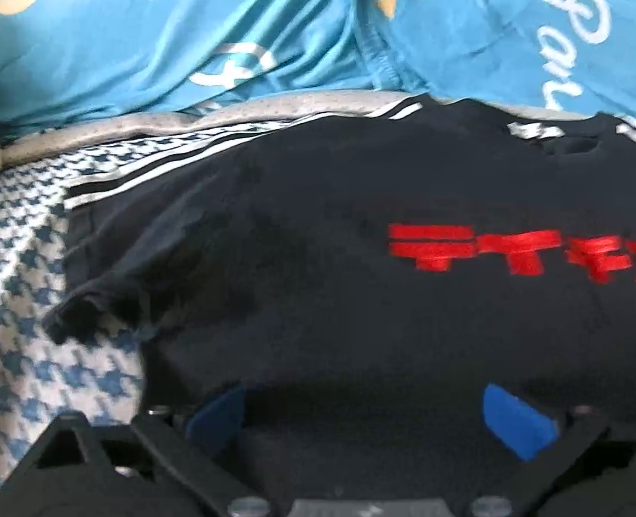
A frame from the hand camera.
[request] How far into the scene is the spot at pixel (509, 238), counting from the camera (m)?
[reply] Roughly 0.191m.
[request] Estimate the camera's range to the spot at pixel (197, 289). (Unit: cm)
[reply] Close to 17.6cm.
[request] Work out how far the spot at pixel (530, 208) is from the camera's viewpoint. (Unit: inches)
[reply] Looks like 8.1in.
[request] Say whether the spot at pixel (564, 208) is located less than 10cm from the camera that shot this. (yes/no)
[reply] No.
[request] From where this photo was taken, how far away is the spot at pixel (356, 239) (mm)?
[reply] Roughly 196mm.
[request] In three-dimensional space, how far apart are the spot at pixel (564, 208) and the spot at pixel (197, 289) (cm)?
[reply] About 20.0cm.
